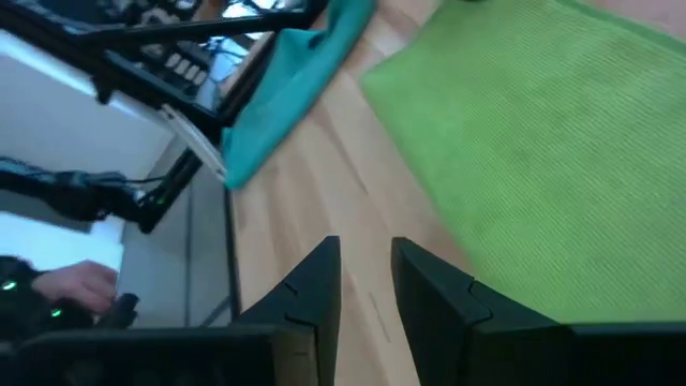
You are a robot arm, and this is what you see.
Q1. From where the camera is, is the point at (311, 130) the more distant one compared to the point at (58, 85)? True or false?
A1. False

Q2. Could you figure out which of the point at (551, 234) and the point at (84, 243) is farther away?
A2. The point at (84, 243) is further.

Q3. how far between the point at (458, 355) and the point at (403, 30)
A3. About 35 centimeters.

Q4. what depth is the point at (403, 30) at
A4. 36 centimeters or so.

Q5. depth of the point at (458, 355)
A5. About 6 centimeters.

